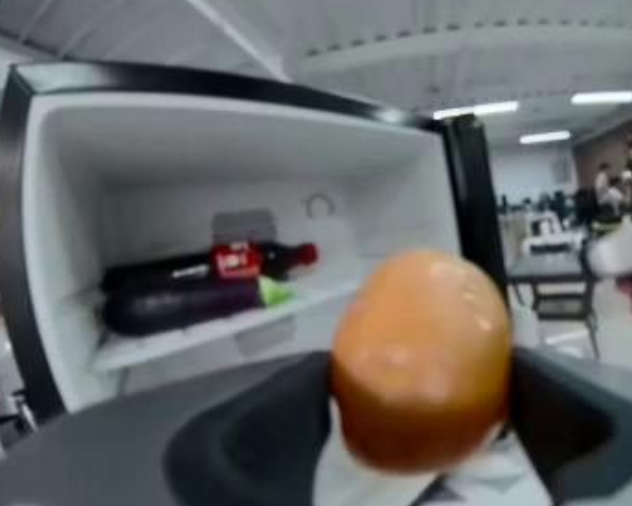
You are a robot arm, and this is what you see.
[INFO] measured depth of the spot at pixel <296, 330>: 435 mm
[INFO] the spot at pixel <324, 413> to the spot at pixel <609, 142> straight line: 6575 mm
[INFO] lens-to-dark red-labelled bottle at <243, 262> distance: 319 mm
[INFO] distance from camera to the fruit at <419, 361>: 72 mm
